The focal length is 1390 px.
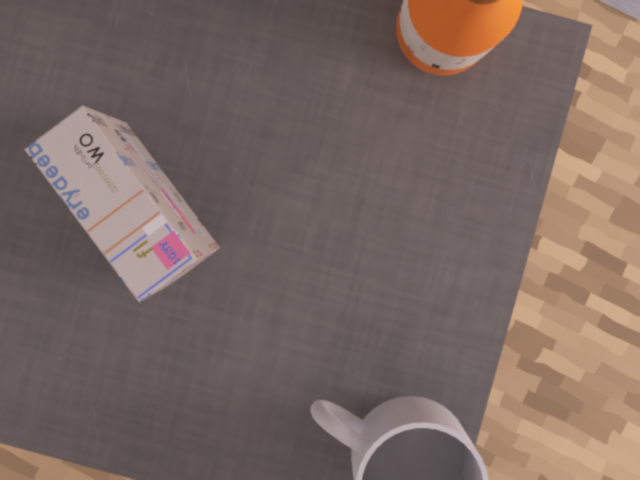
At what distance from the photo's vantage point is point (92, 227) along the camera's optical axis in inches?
28.24

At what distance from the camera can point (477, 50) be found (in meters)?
0.742

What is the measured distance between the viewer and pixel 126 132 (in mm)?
837

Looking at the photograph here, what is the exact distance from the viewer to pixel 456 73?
88.0 centimetres

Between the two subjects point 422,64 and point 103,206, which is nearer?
point 103,206

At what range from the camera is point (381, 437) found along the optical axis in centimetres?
78.3

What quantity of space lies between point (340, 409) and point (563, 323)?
15.4 cm

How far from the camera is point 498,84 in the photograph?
881mm

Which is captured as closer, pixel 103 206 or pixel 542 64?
pixel 103 206

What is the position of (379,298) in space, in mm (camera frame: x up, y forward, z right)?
(-37, 885, 38)

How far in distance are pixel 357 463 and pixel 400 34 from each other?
261mm

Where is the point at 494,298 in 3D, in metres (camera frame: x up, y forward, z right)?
(-0.037, 0.885, 0.111)

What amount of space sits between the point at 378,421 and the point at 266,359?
0.305ft

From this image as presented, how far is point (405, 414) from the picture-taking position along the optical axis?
817 millimetres

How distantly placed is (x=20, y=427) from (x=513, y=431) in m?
0.315

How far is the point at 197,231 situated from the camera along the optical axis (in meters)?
0.822
